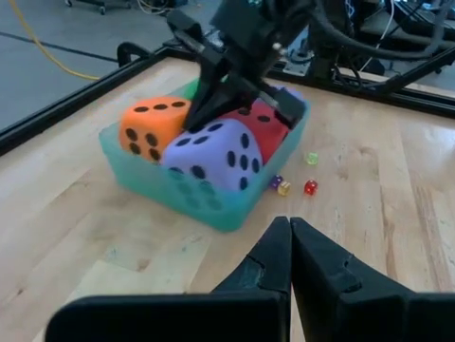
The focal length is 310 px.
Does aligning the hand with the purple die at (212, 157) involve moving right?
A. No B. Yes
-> A. No
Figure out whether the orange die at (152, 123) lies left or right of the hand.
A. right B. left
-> B. left
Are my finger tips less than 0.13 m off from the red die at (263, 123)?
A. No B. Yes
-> A. No
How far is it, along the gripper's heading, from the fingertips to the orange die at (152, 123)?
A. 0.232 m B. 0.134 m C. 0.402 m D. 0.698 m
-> A. 0.232 m
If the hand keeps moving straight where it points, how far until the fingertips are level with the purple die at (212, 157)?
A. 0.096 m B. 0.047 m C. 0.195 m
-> C. 0.195 m
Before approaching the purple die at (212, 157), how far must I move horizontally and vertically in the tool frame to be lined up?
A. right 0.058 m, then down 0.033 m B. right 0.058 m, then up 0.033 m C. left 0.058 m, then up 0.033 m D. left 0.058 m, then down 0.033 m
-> D. left 0.058 m, then down 0.033 m
